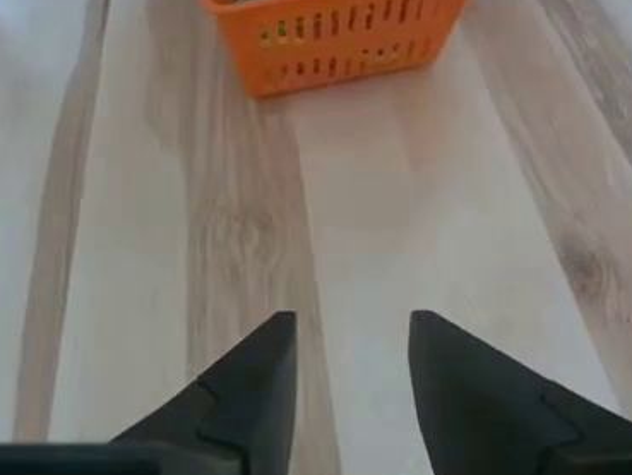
3D distance between the point at [370, 213] and the point at [197, 196]: 7 centimeters
dist the point at [430, 95] to the point at [151, 355]: 16 centimeters
the point at [151, 355] camera distance: 19 centimeters
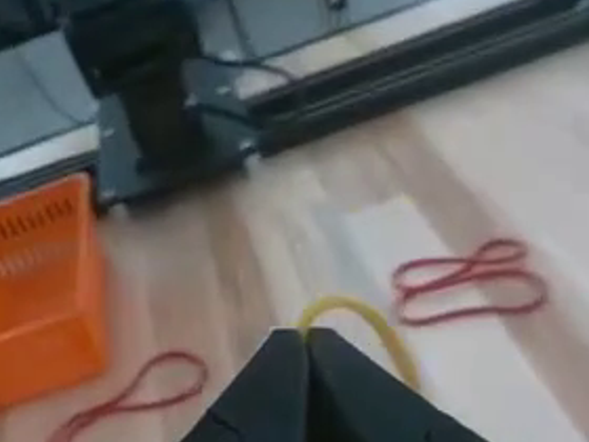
3D distance between the point at [110, 137] and the point at [428, 278]: 31 centimeters
dist the point at [510, 148] to the point at [301, 314]: 18 centimeters
the point at [163, 7] camera distance: 44 centimeters
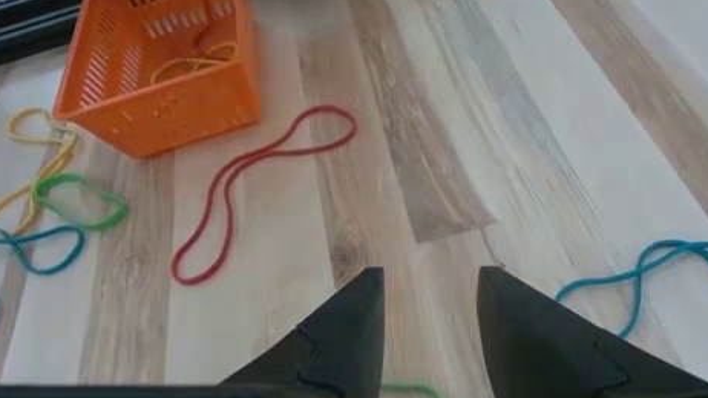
3D distance between the point at [403, 106] and the point at [557, 221]: 12 centimeters
dist the point at [140, 130] to the point at [377, 172]: 14 centimeters
the point at [403, 106] camera distance: 30 centimeters
